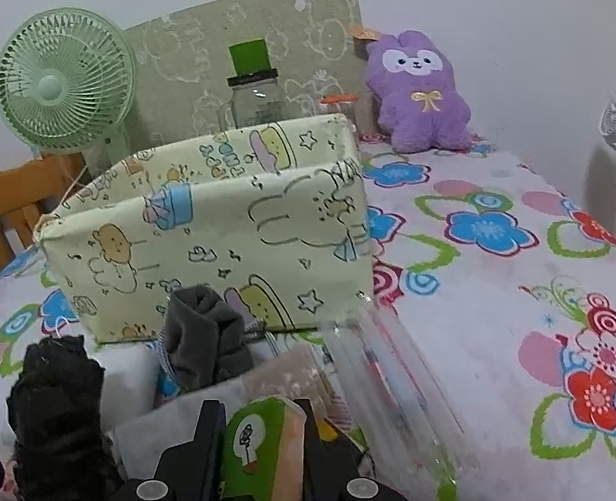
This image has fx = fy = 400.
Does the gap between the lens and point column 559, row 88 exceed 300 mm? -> yes
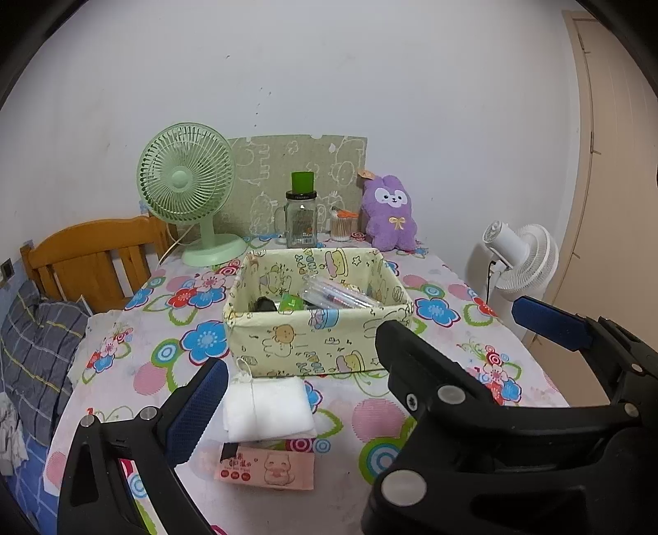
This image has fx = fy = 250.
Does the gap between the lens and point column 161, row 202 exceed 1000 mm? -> no
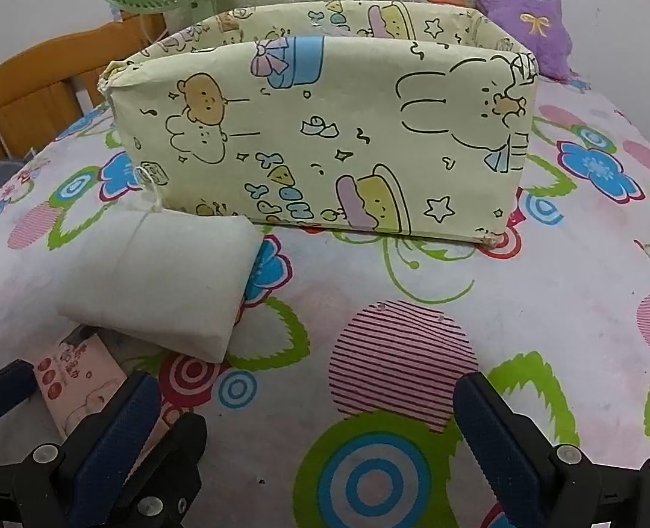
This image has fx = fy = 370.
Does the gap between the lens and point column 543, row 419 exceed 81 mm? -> yes
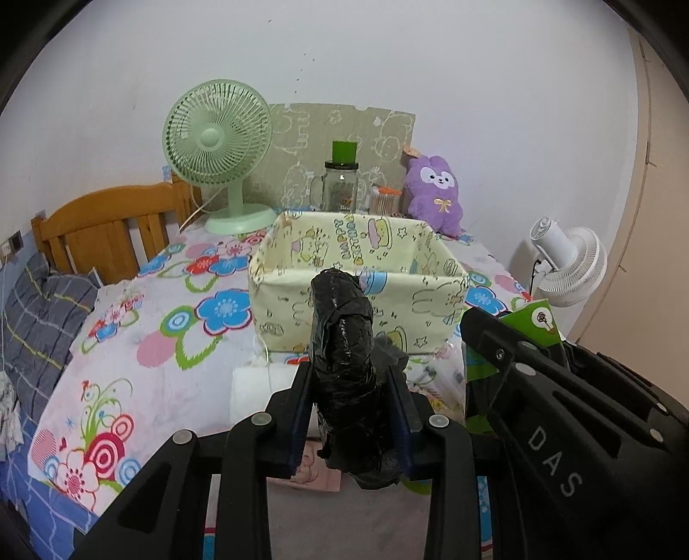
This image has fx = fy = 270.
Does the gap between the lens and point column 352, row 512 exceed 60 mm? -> yes
